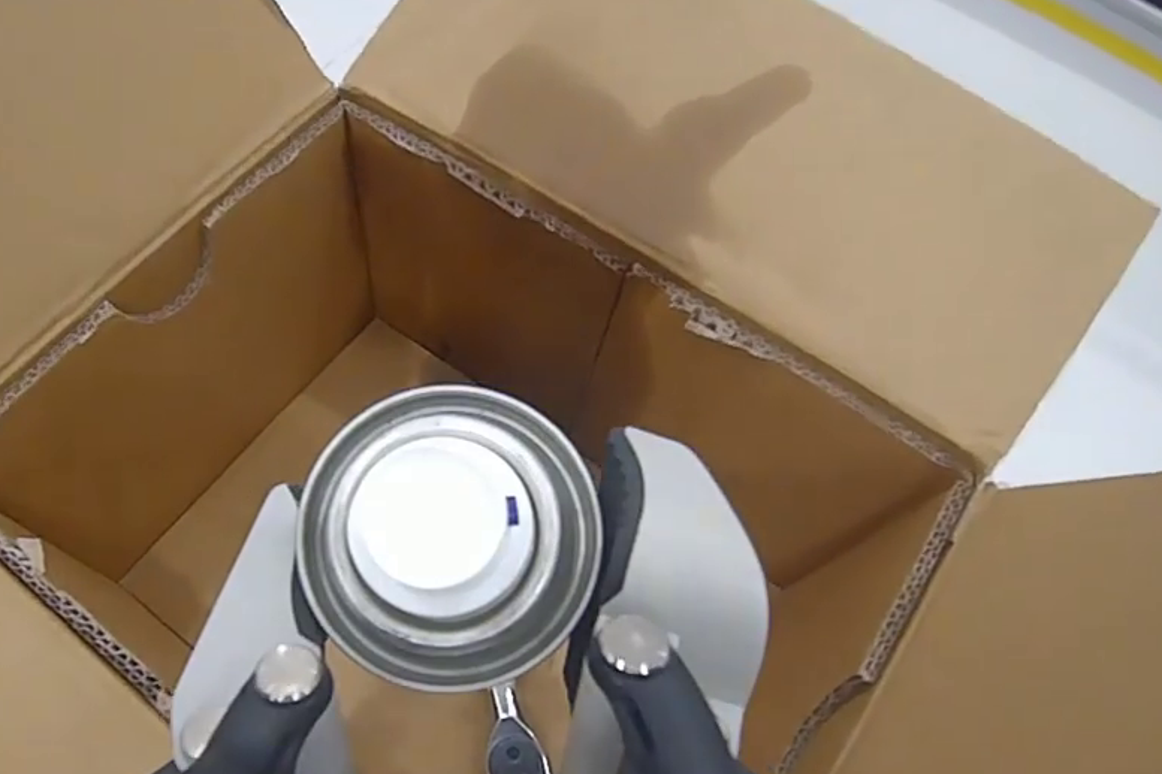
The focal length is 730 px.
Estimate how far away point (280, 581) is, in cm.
10.2
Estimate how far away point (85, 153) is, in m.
0.259
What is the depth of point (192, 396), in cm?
34.8
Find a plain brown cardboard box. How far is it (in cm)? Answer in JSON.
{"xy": [44, 197], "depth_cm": 25.4}
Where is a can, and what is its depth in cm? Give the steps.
Position in the image: (449, 549)
Edge pixels: (296, 537), (601, 537)
Span in the image = 601 − 296 = 305 px
Real span ≈ 4.1 cm
Depth = focal length × real span / span in the image = 730 × 4.1 / 305 = 9.8 cm
